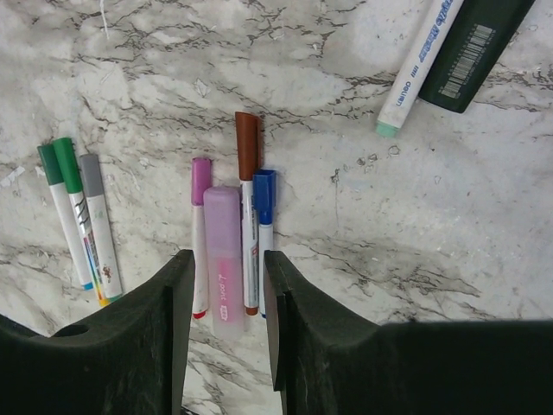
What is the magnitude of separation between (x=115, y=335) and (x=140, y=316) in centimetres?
1.5

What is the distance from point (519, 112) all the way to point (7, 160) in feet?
1.166

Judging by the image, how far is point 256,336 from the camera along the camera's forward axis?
0.284 m

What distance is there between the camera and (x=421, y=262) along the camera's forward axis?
233 mm

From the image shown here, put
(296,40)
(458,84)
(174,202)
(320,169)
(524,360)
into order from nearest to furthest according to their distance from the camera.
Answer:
(524,360)
(458,84)
(296,40)
(320,169)
(174,202)

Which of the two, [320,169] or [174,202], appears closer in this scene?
[320,169]

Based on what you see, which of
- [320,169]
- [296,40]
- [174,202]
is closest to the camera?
[296,40]

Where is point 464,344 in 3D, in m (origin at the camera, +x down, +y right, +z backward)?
(0.012, 0.016, -0.034)

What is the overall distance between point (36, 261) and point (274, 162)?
243 millimetres

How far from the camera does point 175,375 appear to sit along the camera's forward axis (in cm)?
10.5

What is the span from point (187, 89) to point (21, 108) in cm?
14.3

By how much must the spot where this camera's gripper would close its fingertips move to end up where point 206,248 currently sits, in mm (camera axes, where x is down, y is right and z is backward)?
(9, -30, -107)

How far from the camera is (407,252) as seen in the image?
0.234 m

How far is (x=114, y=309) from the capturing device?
3.30 inches

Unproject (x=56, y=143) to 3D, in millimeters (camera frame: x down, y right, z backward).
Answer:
(-46, -160, -260)

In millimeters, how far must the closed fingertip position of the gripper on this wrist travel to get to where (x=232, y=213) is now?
89

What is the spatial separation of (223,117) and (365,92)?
0.282 feet

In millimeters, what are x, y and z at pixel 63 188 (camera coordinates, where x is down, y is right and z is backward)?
(-14, -165, -277)

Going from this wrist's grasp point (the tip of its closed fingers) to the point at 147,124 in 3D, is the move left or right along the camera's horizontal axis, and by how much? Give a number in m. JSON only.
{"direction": "left", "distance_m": 0.069}

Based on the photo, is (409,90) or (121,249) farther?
(121,249)

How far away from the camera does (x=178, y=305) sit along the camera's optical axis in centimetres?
10.7

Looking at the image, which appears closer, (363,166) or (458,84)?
(458,84)

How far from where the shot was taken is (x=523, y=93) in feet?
0.632

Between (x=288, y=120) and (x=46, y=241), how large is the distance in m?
0.237

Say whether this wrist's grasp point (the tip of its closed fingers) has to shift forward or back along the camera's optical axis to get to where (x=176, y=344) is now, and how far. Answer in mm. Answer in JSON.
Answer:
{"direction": "back", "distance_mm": 44}

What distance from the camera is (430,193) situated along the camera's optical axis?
0.718 ft

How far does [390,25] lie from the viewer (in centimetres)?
19.6
